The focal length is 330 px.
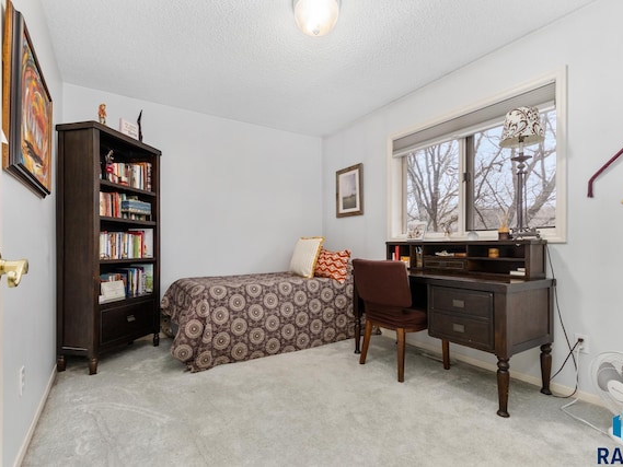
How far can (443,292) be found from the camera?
2.21 meters

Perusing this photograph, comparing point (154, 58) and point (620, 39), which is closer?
point (620, 39)

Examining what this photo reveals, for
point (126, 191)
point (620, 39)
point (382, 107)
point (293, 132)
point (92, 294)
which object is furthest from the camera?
point (293, 132)

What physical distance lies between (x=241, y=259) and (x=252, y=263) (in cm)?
15

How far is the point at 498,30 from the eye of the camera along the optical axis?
2.32m

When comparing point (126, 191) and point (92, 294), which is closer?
point (92, 294)

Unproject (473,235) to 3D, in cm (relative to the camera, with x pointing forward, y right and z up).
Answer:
(255, 122, -2)

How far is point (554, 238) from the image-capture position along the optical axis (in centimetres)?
221

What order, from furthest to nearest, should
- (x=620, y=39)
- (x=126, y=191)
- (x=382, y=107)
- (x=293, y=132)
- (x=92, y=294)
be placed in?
(x=293, y=132), (x=382, y=107), (x=126, y=191), (x=92, y=294), (x=620, y=39)

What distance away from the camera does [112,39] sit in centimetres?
237

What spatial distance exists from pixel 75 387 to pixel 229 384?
3.28ft

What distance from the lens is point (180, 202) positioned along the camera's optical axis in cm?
353

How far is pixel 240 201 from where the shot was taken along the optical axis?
3936mm

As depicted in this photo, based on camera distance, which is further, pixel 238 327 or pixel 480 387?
pixel 238 327

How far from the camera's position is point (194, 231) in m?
3.61

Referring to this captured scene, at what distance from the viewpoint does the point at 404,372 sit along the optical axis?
2.49 metres

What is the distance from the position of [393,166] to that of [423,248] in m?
1.01

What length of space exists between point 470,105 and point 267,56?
1.66 m

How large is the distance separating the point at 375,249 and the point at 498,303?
1.84 meters

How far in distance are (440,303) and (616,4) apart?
79.1 inches

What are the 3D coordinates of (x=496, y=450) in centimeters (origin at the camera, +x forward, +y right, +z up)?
(156, 85, -100)

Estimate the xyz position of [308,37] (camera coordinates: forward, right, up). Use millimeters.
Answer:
(2346, -26, 1377)

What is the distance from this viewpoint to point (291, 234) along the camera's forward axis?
170 inches
